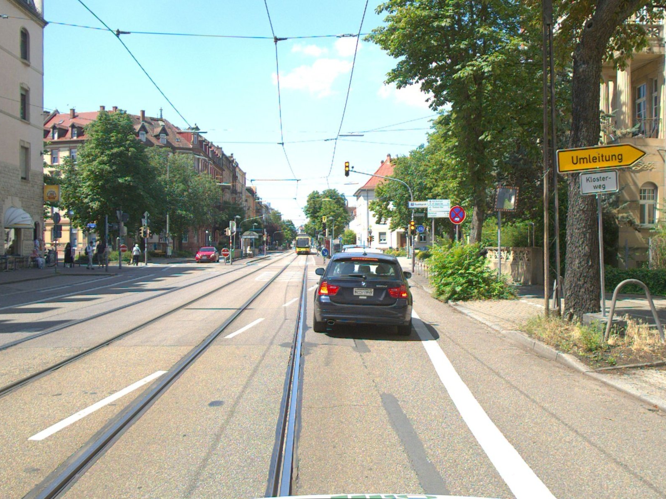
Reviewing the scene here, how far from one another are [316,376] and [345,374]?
0.35m

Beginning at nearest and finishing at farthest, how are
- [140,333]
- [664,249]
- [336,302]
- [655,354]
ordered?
[655,354] < [336,302] < [140,333] < [664,249]

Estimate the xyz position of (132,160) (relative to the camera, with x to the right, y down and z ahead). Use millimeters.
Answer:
(-19096, -8116, 64541)

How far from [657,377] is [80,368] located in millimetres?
7344

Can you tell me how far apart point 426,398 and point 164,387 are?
2.81 metres

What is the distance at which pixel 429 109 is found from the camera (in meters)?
23.0

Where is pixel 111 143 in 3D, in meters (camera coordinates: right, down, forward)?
(-20.00, -9.11, 61.10)

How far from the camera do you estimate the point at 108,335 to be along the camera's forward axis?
1190cm

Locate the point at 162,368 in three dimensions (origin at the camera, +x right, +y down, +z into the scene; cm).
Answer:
(-217, 145, 865)

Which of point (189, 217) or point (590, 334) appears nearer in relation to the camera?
point (590, 334)

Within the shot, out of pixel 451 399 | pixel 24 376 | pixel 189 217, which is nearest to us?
pixel 451 399

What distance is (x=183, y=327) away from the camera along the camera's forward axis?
515 inches

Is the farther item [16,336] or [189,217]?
[189,217]

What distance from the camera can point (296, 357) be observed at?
9575 millimetres

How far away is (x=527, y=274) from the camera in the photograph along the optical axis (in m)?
26.8

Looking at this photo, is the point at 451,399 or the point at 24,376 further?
the point at 24,376

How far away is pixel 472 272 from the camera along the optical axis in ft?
66.2

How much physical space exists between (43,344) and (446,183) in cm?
4031

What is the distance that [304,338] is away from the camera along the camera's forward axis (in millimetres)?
11576

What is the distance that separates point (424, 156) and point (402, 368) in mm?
52942

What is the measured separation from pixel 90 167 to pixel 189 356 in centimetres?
5848

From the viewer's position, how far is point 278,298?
19996mm

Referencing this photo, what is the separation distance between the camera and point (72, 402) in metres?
6.61
